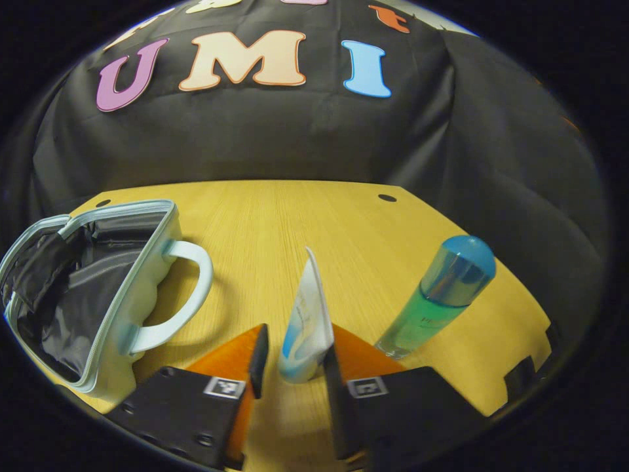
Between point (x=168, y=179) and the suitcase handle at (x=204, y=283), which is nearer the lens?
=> suitcase handle at (x=204, y=283)
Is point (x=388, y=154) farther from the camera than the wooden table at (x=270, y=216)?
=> yes
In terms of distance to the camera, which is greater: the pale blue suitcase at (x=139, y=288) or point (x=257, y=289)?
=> point (x=257, y=289)
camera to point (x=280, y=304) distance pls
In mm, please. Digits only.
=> 220
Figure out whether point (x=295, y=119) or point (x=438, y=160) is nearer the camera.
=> point (x=295, y=119)
